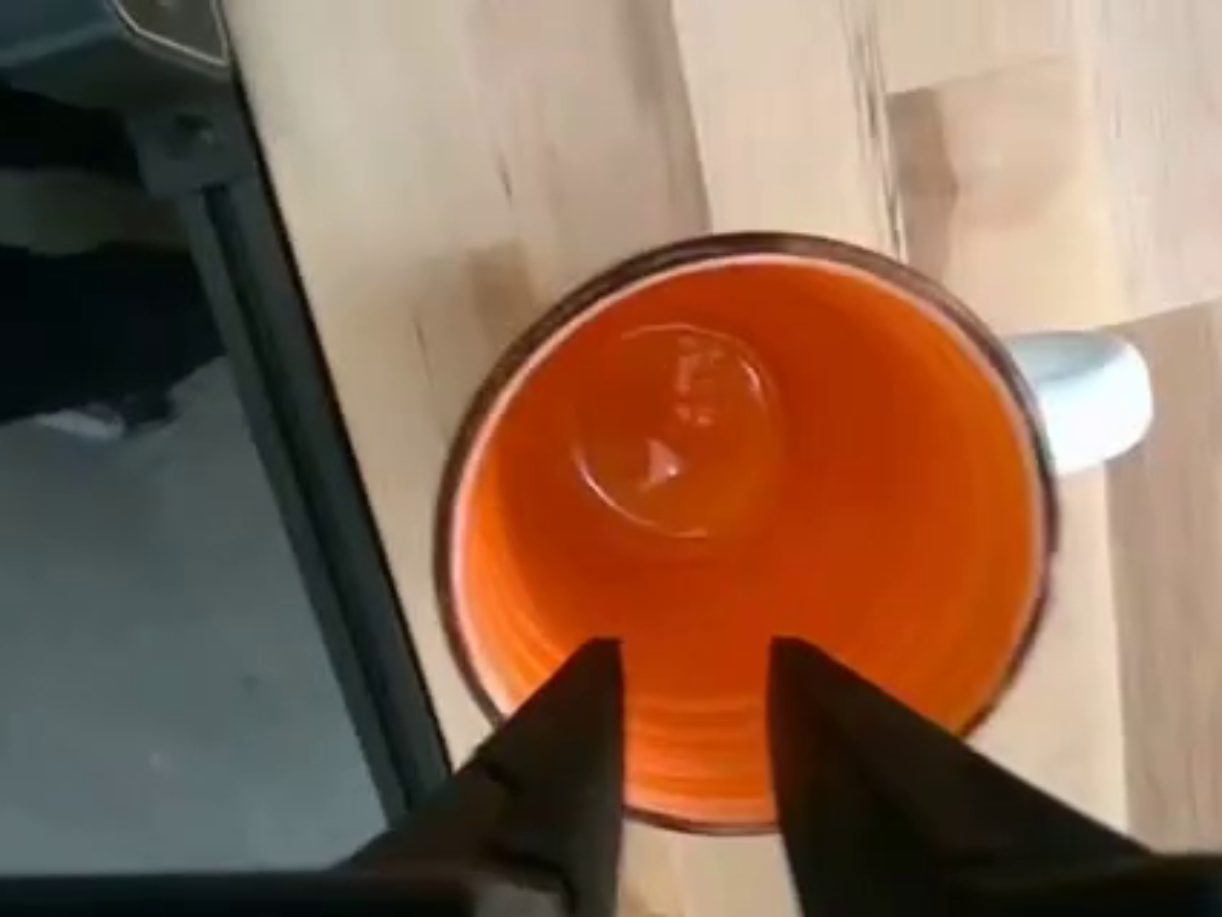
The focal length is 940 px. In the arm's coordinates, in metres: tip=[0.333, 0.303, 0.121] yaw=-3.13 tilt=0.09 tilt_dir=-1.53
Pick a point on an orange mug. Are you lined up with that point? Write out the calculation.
Orange mug: pixel (749, 518)
Spot straight below the gripper: (661, 464)
Offset right in the image ≈ 0.021 m
Offset up in the image ≈ -0.011 m
Image right, in the arm's axes = (cos(yaw), sin(yaw)) = (cos(-3.13), sin(-3.13)) = (-1.000, -0.012)
Image up, in the arm's axes = (-sin(yaw), cos(yaw)) = (0.012, -1.000)
Move = offset right × image right + offset up × image up = 0.021 × (-1.000, -0.012) + (-0.011) × (0.012, -1.000) = (-0.021, 0.011) m
New position = tip + move = (0.333, 0.303) + (-0.021, 0.011) = (0.312, 0.314) m
Distance to move = √((-0.021)² + 0.011²) = 0.024 m
Lined up (within 0.02 m)? 0.024 ≥ 0.02, so no
